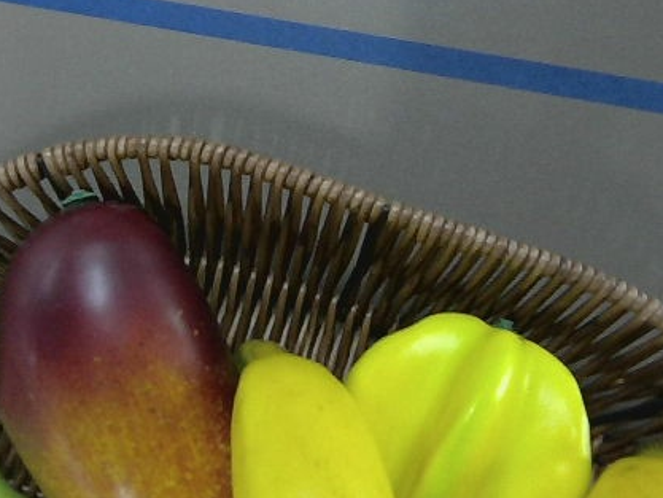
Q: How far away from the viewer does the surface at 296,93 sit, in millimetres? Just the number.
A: 253
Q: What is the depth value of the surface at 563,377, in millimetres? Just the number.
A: 206
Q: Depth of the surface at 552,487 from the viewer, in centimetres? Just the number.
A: 19.6
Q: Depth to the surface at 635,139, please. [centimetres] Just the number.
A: 25.4
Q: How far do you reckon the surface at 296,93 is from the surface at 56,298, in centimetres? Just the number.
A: 10.8
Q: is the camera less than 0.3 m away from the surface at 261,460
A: yes
